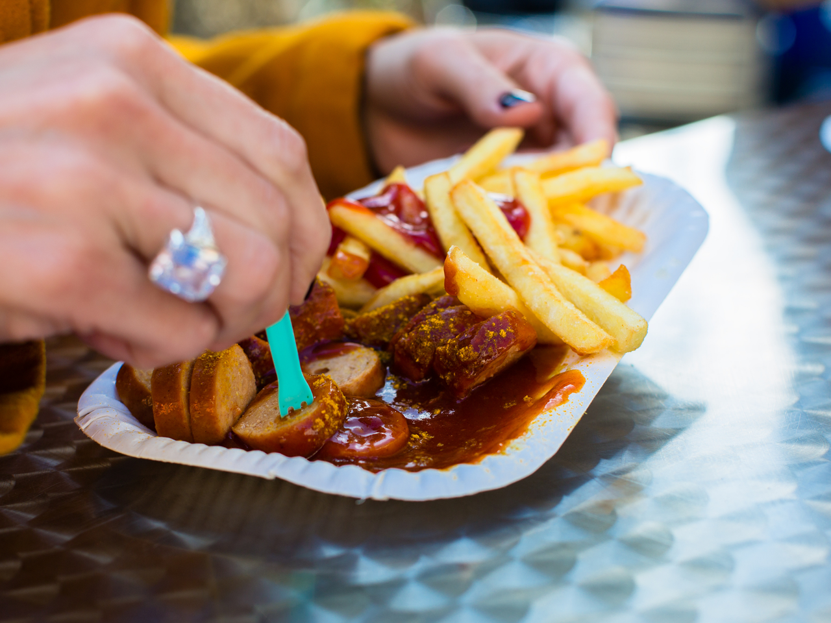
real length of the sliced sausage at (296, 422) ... 3 cm
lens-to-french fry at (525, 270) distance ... 30 cm
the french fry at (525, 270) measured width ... 1 cm
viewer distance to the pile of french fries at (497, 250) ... 31 cm
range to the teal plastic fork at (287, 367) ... 26 cm
